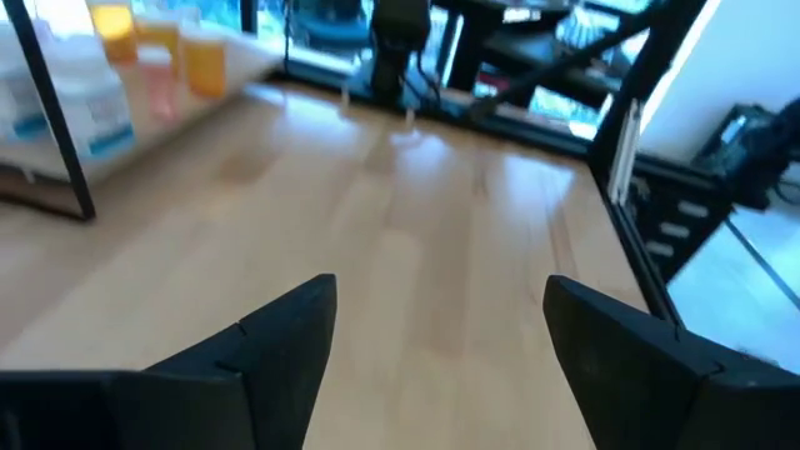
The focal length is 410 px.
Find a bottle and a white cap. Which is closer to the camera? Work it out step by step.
Bottle: pixel (204, 41), depth ≈ 42.0 cm
White cap: pixel (154, 54), depth ≈ 37.1 cm
Comparison: 37.1 < 42.0
Closer to the camera: white cap
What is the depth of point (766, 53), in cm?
232.4
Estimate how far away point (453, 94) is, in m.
0.766
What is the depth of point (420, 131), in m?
0.618
